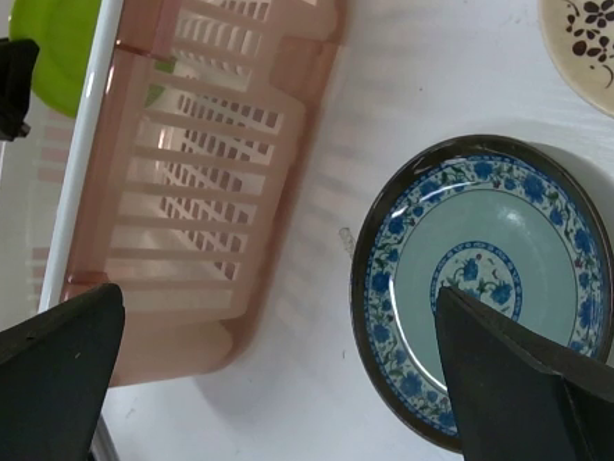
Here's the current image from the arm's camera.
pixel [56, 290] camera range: 30.6 cm
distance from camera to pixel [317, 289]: 37.7 cm
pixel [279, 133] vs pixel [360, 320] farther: Pixel [279, 133]
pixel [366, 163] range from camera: 35.1 cm
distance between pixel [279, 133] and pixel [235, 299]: 12.6 cm
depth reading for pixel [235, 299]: 40.6 cm
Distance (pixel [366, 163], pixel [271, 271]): 12.1 cm
